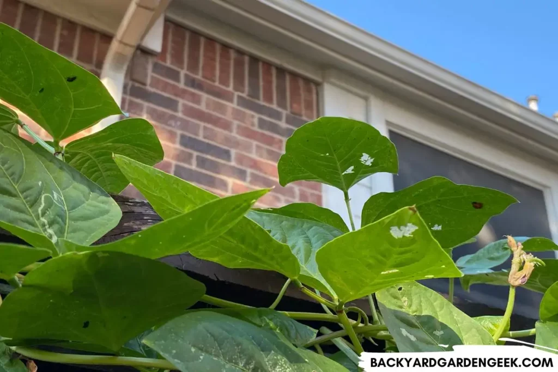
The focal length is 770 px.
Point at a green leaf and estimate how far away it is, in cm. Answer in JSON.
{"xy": [180, 230], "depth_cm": 38.2}
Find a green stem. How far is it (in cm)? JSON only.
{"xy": [345, 333], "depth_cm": 46.9}
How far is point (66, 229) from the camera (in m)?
0.416
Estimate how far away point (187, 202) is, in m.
0.397
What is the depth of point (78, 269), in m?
0.388
